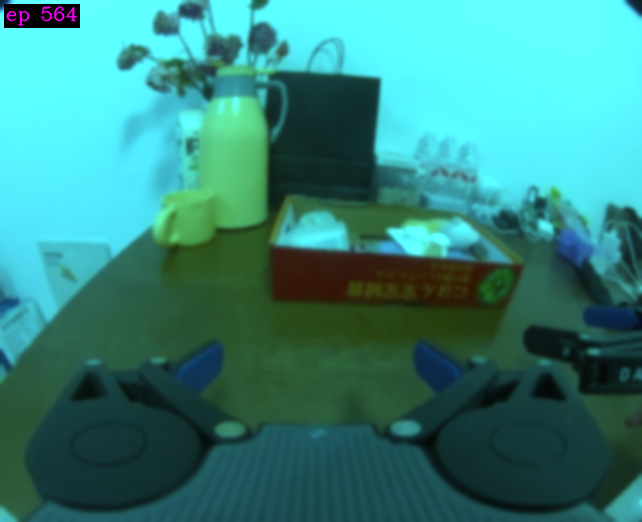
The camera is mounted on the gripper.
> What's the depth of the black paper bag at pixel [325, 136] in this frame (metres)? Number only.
0.621
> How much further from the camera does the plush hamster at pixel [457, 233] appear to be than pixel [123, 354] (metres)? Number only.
0.180
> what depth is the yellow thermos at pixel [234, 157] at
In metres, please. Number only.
0.494
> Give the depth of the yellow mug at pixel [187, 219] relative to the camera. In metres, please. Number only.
0.450
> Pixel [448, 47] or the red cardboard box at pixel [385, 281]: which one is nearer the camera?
red cardboard box at pixel [385, 281]
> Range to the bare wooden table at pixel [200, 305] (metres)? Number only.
0.328
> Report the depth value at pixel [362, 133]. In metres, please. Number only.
0.611
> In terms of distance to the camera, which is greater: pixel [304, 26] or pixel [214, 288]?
pixel [304, 26]
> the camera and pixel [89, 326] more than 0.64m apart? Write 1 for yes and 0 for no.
0
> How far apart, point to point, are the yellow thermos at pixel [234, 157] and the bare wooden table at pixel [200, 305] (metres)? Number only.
0.293
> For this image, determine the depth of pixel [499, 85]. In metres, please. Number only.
0.630
